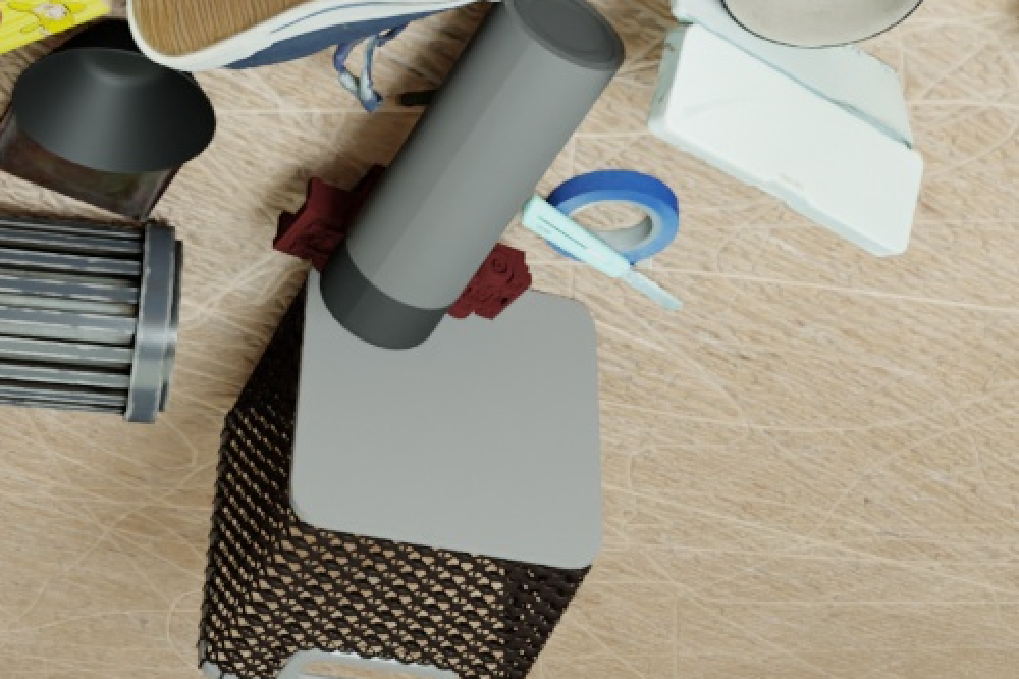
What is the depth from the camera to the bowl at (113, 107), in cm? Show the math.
Edges: (11, 99), (209, 99)
Physical span across the line of sight ≈ 12.2 cm
Span in pixels = 209 − 11 = 198 px
Focal length ≈ 1870 px
Depth = focal length × physical span ÷ span in pixels = 1870 × 12.2 ÷ 198 = 115.2 cm
